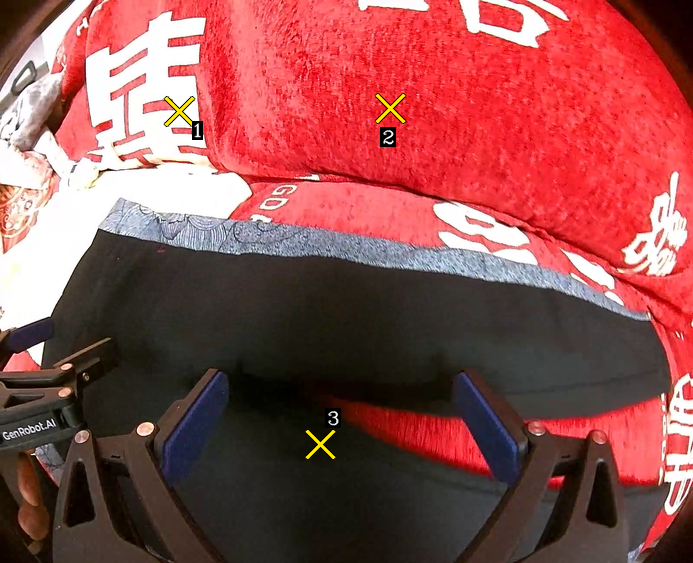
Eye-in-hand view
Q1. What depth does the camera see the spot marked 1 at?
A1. Around 274 millimetres.

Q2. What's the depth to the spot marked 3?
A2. Around 140 millimetres.

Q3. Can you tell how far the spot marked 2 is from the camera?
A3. Around 218 millimetres.

